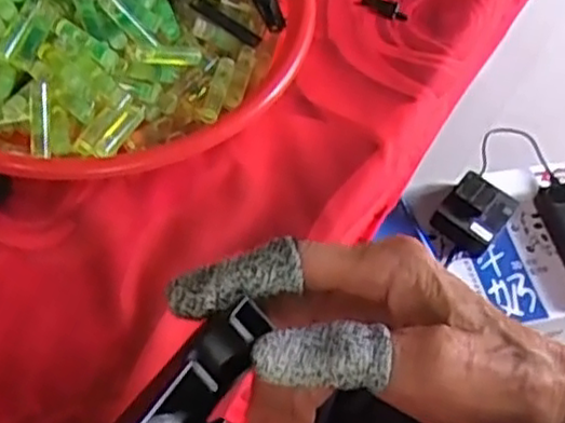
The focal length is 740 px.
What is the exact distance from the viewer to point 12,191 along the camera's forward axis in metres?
0.379

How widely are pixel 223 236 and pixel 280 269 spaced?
0.104m

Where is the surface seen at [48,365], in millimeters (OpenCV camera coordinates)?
(-106, 69, 334)

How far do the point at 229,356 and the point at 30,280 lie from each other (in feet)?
0.461

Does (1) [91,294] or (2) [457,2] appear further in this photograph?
(2) [457,2]

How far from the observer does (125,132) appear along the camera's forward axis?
38.7 cm

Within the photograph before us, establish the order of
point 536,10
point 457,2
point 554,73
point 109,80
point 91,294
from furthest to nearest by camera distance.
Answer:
1. point 554,73
2. point 536,10
3. point 457,2
4. point 109,80
5. point 91,294

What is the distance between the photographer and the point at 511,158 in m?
0.982

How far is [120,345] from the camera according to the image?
34.1 cm

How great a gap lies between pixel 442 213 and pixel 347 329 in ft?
2.004

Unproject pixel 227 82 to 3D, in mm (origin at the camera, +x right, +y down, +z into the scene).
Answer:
(-30, -70, 405)

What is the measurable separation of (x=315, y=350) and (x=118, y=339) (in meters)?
0.125

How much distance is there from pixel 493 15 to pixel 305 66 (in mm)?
147

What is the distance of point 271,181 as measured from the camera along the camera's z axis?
1.291 ft

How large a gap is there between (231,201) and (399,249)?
13.1 cm

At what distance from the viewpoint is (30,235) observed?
1.205 feet

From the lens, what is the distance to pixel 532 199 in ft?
2.964

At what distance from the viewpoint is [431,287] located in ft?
0.888

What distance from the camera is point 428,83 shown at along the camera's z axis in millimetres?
441

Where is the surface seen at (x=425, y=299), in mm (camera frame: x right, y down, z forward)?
(52, 32, 270)

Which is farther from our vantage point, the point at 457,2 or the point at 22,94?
the point at 457,2

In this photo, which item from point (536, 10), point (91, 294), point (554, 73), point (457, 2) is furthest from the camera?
point (554, 73)
